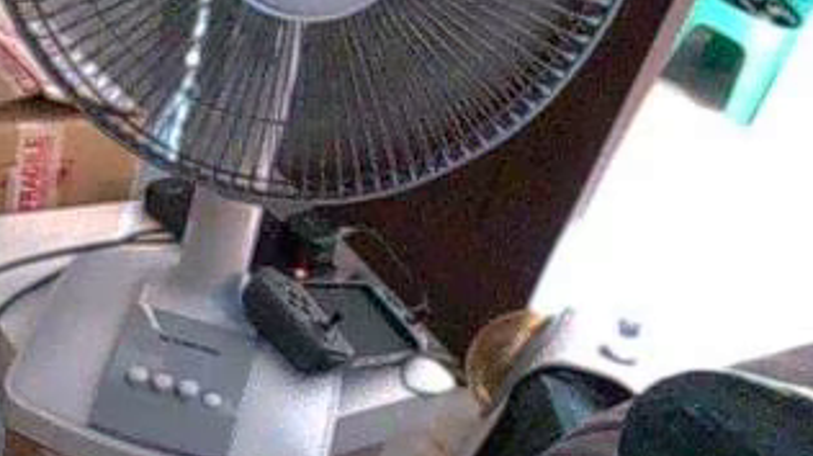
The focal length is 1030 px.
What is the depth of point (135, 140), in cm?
61.8
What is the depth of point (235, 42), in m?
0.571
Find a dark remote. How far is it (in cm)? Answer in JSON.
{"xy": [284, 313], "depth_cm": 79.4}
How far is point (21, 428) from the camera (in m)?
0.742
